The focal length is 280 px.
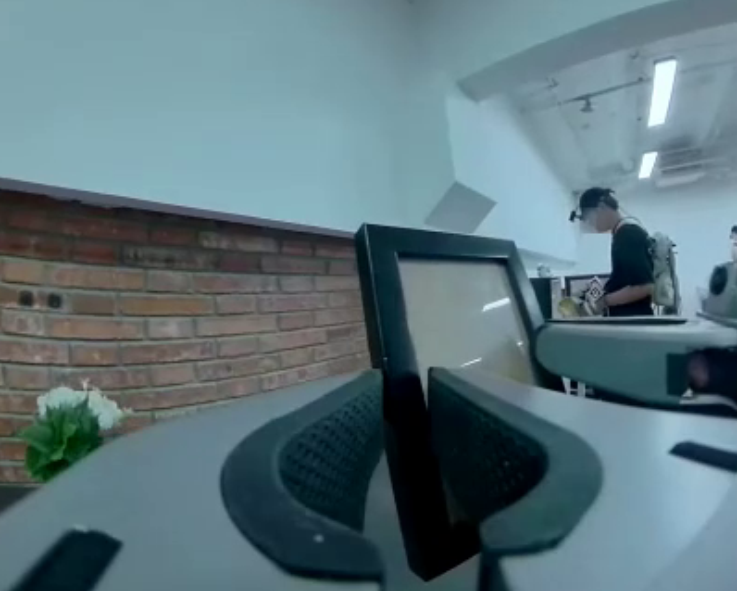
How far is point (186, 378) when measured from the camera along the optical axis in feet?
2.250

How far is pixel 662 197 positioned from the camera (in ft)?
9.446

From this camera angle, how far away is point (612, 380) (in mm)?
96

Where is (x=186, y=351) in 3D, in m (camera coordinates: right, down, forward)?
(-0.473, 0.156, 0.686)

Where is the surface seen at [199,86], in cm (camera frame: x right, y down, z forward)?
(-43.8, -48.6, 52.2)

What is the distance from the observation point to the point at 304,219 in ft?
2.480

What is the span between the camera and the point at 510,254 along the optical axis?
0.146m

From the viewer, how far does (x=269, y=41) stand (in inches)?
24.20

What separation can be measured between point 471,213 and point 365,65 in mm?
773

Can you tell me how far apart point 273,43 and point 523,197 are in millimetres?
2168

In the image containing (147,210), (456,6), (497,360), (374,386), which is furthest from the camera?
(456,6)

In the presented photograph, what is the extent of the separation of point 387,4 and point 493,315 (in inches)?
65.16

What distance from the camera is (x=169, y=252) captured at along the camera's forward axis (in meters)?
0.647

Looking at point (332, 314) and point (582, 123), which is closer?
point (332, 314)

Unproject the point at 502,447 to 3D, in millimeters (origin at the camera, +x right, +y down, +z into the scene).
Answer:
(36, 44, 71)

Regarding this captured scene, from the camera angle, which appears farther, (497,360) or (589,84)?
(589,84)

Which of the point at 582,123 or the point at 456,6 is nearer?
the point at 456,6

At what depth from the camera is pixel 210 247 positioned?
2.351ft

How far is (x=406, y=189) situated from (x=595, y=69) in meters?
2.417

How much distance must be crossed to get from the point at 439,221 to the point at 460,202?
0.367 feet

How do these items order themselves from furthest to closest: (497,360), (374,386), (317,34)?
(317,34), (497,360), (374,386)

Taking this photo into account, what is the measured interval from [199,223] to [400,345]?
770mm

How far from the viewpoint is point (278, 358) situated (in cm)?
86.4
